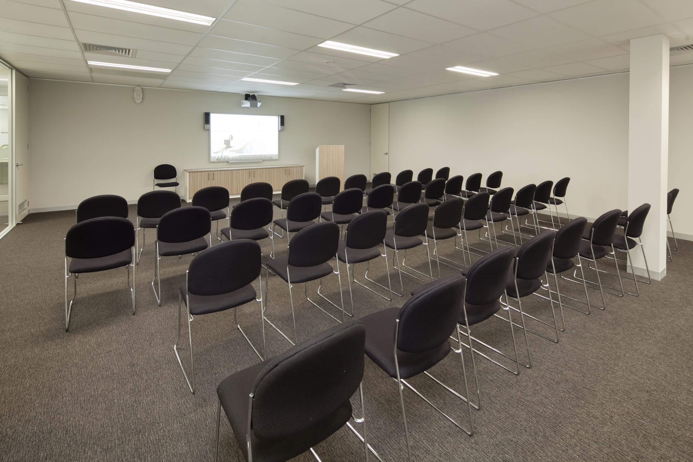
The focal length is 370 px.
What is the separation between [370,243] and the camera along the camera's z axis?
3.85 m

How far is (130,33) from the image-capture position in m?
4.60

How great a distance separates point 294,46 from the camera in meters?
5.18

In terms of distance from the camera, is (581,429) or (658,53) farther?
(658,53)

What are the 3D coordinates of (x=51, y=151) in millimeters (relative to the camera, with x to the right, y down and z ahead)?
(-6637, -1779, 8430)

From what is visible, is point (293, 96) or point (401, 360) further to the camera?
point (293, 96)

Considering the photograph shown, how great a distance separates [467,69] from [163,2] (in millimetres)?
5174

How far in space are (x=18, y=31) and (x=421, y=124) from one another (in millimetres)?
9400

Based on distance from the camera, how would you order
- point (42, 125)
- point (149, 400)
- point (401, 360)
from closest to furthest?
point (401, 360), point (149, 400), point (42, 125)

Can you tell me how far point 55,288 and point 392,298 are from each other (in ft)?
12.5

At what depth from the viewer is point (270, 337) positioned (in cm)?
331

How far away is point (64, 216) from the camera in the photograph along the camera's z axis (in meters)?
8.10

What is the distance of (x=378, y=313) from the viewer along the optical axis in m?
2.59

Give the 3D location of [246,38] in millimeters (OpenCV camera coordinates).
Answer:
(-1273, -2460, 4781)

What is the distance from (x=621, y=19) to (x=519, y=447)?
440 cm

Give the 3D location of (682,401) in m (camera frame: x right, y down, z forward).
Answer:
(2.25, 1.15, 2.51)

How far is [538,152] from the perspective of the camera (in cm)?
844

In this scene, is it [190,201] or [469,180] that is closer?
[469,180]

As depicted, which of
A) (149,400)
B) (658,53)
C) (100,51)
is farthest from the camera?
(100,51)

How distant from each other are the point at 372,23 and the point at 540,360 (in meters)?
3.75

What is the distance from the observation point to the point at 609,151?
7.27 m

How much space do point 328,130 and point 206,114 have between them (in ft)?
13.3

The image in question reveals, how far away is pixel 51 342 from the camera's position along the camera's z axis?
10.3ft
